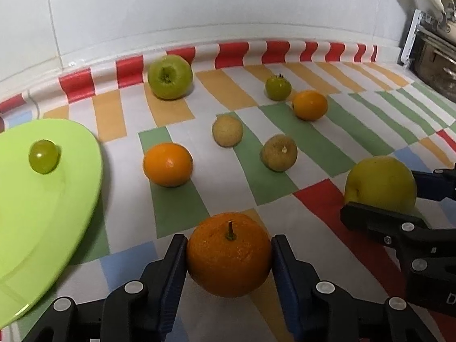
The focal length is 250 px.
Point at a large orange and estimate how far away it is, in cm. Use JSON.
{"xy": [230, 265], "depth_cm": 9.4}
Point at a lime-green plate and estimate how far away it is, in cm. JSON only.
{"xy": [16, 223], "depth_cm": 13.5}
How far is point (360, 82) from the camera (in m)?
0.34
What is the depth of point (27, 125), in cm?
19.8
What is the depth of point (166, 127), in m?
0.23
